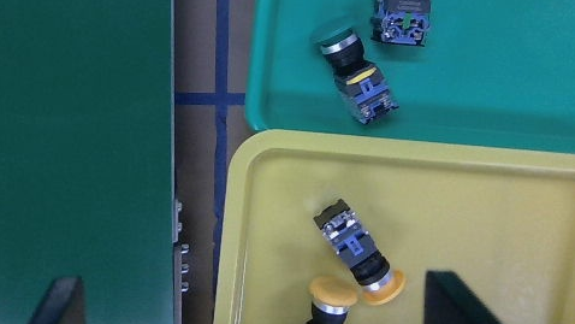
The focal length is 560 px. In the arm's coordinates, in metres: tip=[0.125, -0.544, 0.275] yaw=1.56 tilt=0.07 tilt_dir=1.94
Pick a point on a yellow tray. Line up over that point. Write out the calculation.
Yellow tray: pixel (491, 214)
Spot straight below the gripper: (203, 127)
Gap right in the image ~ 0.239 m
Gap up in the image ~ -0.083 m
Image right, in the arm's axes = (cos(yaw), sin(yaw)) = (cos(1.56), sin(1.56)) = (0.011, 1.000)
Image up, in the arm's axes = (-sin(yaw), cos(yaw)) = (-1.000, 0.011)
Move = gap right * image right + gap up * image up = 0.239 * (0.011, 1.000) + (-0.083) * (-1.000, 0.011) = (0.086, 0.238) m
Target = tip + move = (0.125, -0.544) + (0.086, 0.238) = (0.211, -0.306) m
Length of the move = sqrt(0.086**2 + 0.238**2) = 0.253 m
Lined up before the move (within 0.02 m)? 0.253 >= 0.02, so no
